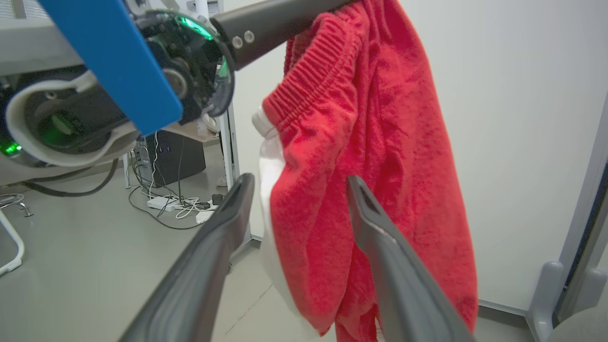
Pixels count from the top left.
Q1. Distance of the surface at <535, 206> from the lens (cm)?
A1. Close to 51.1 centimeters.

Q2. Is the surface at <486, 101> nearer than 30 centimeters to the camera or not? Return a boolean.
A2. False

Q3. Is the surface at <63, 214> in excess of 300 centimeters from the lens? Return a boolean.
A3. False

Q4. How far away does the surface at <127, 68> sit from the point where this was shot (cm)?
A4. Around 7.4 centimeters.

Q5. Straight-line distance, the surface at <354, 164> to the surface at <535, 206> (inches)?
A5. Straight line: 25.6 inches.

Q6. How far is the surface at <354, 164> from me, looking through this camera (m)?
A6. About 0.122 meters.

